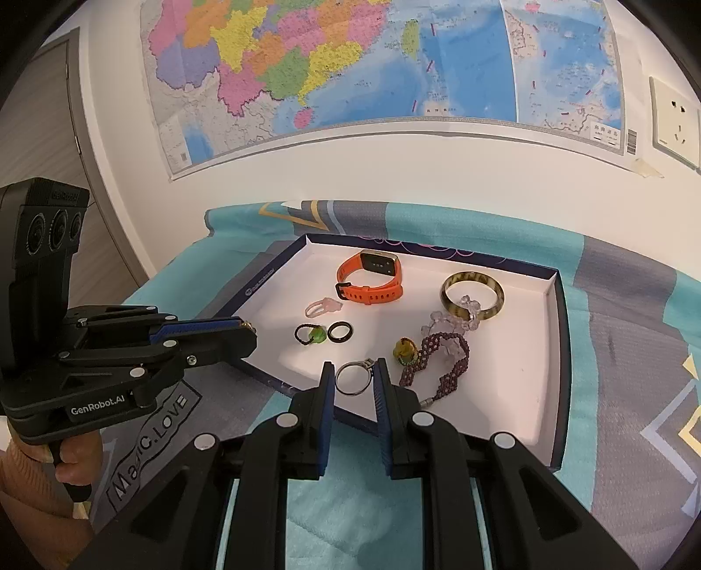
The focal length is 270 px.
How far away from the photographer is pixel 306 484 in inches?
5.64

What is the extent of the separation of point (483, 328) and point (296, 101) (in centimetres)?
37.0

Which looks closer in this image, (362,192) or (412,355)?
(412,355)

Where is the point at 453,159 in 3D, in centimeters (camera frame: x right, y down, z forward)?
(11.6, -16.5, 26.2)

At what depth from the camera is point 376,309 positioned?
24.9 centimetres

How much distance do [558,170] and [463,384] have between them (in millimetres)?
250

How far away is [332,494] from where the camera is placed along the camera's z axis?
0.136 meters

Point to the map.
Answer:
(350,66)

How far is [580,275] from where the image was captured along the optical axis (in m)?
0.232

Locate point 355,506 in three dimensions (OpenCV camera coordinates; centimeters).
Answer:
(0.2, 12.2, 12.8)

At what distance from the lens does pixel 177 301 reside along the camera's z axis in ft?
1.084

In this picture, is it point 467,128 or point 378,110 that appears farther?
point 378,110

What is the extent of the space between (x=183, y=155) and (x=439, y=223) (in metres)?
0.597

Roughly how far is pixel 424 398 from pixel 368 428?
4.8cm

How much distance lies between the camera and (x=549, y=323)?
19.4 centimetres

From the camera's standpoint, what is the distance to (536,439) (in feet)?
0.429

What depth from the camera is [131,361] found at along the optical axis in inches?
3.38

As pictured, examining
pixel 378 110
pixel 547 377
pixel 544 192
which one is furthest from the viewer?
pixel 378 110
